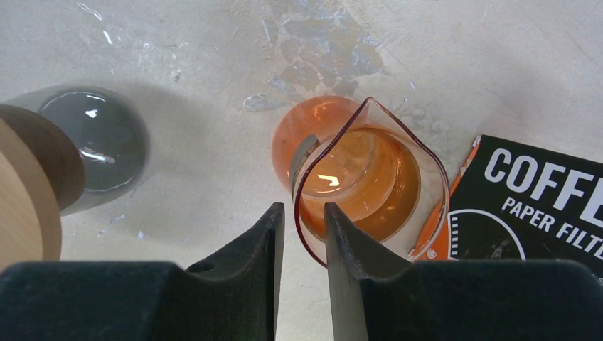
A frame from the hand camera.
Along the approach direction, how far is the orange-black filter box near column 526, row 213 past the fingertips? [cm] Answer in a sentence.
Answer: The axial distance from the jaws to the orange-black filter box near column 526, row 213 is 3.2 cm.
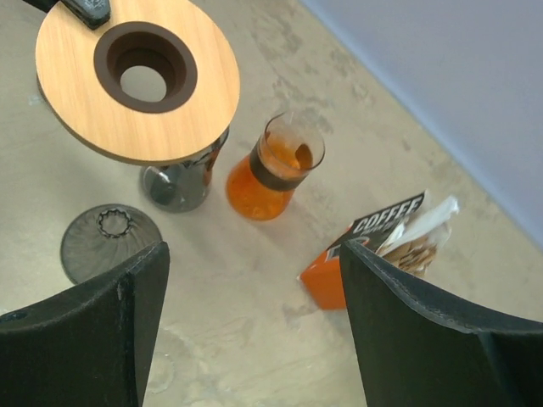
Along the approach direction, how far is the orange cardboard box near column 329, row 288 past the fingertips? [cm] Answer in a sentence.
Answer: The axial distance from the jaws to the orange cardboard box near column 329, row 288 is 11.5 cm.
